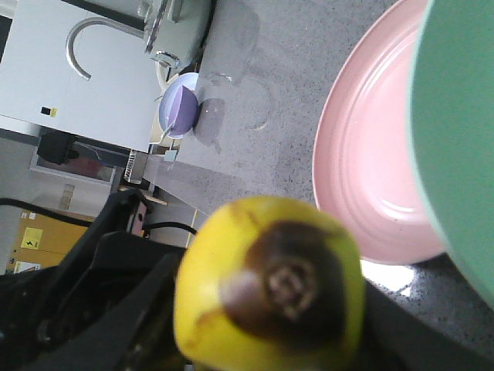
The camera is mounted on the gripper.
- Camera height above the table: 20.6 centimetres.
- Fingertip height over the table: 15.2 centimetres.
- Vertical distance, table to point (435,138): 9.0 centimetres.
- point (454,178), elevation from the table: 8.8 centimetres.
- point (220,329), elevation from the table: 17.7 centimetres.
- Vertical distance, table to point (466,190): 8.6 centimetres.
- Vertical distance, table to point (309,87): 0.0 centimetres.
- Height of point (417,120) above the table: 9.5 centimetres.
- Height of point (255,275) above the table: 17.4 centimetres.
